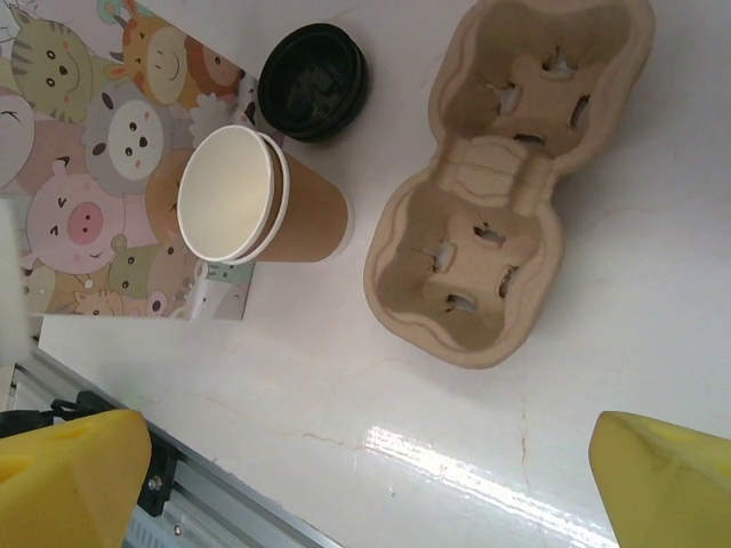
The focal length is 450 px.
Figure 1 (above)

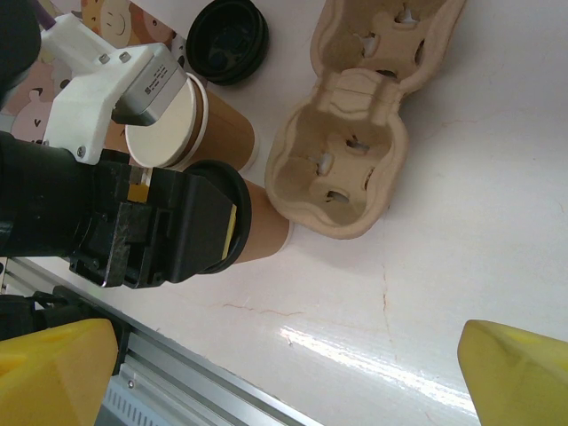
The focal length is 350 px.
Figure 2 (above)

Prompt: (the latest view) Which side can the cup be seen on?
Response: left

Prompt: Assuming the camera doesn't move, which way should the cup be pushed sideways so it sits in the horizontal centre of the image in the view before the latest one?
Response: right

